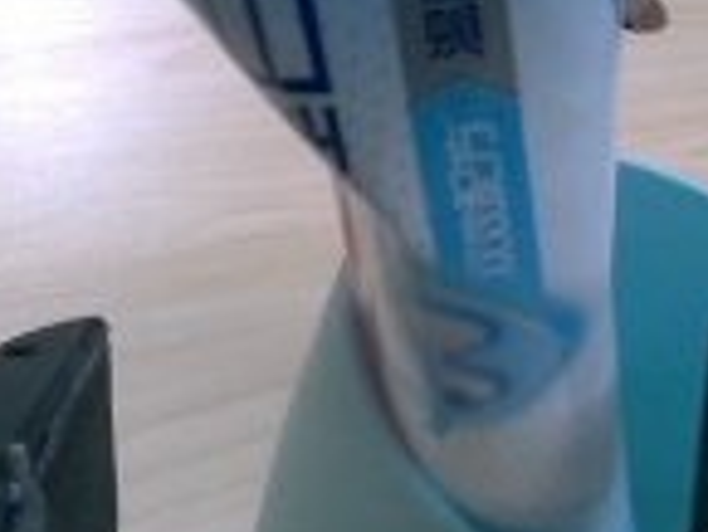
**Question:** how far away is the toothpaste tube at <446, 109> from the camera in this shot
In meters, please. Digits only.
**Answer:** 0.074

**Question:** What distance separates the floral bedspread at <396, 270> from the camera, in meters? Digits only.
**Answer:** not in frame

